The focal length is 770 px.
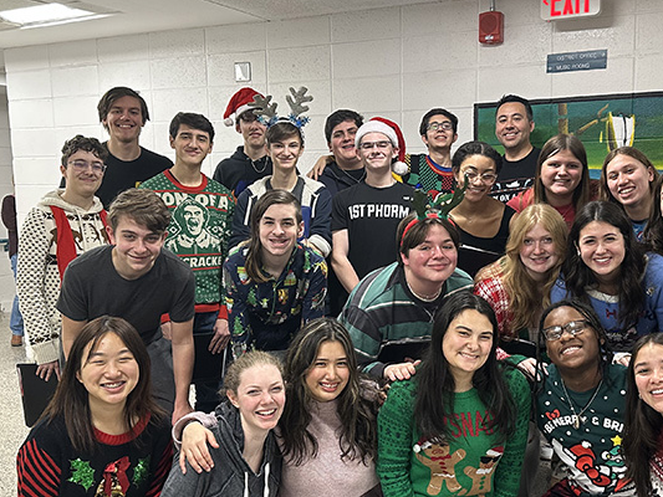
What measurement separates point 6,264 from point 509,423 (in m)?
7.89

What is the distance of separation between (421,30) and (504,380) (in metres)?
2.74

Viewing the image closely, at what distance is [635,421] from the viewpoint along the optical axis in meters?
2.17

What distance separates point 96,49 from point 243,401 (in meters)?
4.27

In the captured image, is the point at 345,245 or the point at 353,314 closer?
the point at 353,314

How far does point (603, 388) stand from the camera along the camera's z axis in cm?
239

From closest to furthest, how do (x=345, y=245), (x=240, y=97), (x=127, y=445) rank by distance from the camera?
(x=127, y=445), (x=345, y=245), (x=240, y=97)

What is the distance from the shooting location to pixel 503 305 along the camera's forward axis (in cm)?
270

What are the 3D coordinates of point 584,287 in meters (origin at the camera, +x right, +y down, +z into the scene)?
(0.84, 0.13, 2.51)

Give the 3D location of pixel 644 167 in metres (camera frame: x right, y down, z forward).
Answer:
(1.12, -0.29, 2.71)

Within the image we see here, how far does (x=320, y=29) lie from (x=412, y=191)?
2.01m

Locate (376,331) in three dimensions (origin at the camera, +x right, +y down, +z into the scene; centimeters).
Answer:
(16, 29, 268)

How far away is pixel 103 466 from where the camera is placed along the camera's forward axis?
217cm

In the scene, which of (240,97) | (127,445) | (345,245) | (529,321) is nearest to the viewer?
(127,445)

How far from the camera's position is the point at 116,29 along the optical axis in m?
5.45

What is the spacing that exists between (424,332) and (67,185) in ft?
5.13

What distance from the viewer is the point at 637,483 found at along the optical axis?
7.32ft

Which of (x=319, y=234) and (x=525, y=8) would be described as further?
(x=525, y=8)

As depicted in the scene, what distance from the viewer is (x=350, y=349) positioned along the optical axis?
2.41 m

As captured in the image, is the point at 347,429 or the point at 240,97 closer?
the point at 347,429

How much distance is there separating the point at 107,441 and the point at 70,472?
4.8 inches

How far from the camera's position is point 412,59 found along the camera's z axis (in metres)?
4.62

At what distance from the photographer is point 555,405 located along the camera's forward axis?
8.09 feet
